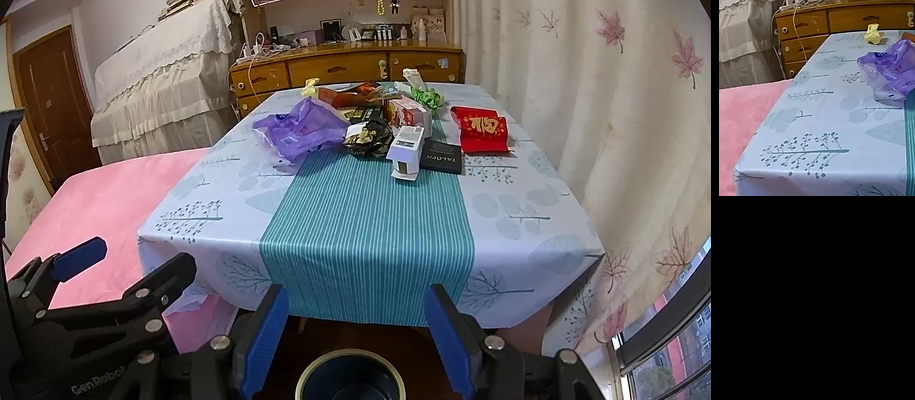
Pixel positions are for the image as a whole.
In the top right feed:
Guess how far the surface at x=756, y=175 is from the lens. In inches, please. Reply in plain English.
The depth of the surface at x=756, y=175 is 11.7 inches.
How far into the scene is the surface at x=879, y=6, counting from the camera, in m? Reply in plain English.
The distance between the lens and the surface at x=879, y=6 is 1.175 metres.
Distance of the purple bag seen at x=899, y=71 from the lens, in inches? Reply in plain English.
The distance between the lens and the purple bag seen at x=899, y=71 is 15.7 inches.
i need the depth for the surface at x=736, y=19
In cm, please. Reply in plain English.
From where the picture was taken, the surface at x=736, y=19 is about 137.1 centimetres away.
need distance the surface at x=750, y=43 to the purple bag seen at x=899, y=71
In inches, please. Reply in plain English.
The straight-line distance between the surface at x=750, y=43 and the purple bag seen at x=899, y=71 is 46.7 inches.
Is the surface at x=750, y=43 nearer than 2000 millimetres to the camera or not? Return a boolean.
true
